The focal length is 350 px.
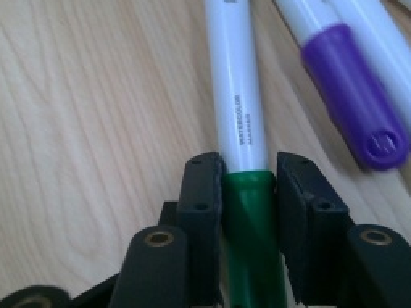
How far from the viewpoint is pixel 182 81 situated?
11.9 centimetres

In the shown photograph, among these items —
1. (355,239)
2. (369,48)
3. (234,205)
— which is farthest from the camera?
(369,48)

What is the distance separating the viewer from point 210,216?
0.231 feet

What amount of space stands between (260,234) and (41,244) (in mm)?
68

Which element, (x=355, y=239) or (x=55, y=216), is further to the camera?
(x=55, y=216)

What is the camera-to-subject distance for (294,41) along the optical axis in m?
0.123

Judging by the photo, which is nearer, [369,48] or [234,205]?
[234,205]

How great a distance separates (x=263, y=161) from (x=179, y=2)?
0.230 ft

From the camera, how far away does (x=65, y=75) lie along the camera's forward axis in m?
0.119

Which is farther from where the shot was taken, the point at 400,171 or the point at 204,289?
the point at 400,171

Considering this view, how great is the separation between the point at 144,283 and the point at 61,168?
68 mm

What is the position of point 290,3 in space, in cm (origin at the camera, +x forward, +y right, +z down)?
(11.3, 2.8, -4.9)

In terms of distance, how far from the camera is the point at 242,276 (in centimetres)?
8.6

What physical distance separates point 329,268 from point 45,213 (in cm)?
8.5

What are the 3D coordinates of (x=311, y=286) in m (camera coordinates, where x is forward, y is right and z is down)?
(0.075, 0.023, 0.029)

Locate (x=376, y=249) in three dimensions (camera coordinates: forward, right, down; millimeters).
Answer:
(64, 32, 18)

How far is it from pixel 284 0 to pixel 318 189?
7.0cm

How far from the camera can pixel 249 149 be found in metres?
0.089

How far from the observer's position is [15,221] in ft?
0.360

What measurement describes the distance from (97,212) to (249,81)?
62mm

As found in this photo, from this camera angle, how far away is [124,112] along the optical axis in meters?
0.117

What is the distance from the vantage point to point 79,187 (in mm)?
112

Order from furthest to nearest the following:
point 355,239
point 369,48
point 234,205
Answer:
point 369,48
point 234,205
point 355,239
